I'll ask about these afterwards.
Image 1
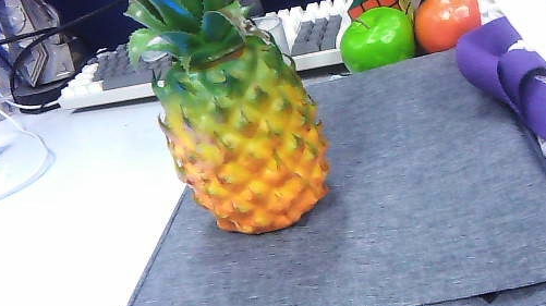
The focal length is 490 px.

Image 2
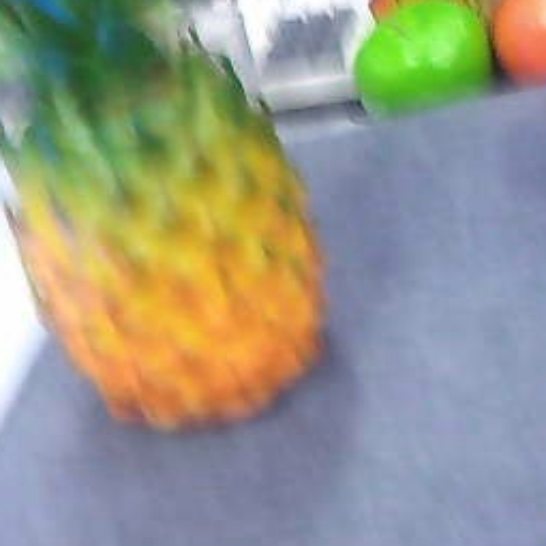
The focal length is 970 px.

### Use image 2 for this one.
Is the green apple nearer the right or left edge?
right

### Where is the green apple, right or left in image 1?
right

